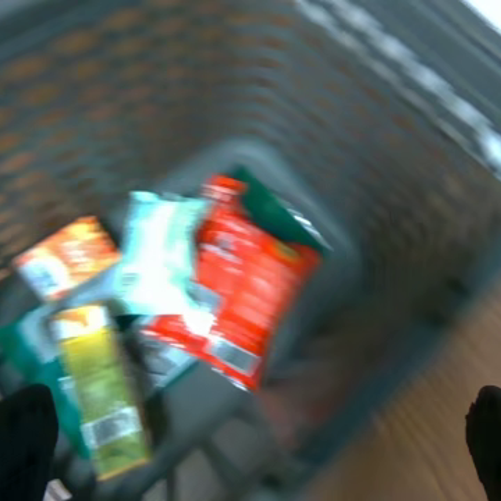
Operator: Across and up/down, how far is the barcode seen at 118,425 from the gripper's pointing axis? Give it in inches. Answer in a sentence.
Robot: Move 4.3 inches left and 7.9 inches down.
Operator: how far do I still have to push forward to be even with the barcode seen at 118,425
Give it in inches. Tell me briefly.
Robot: About 7.2 inches.
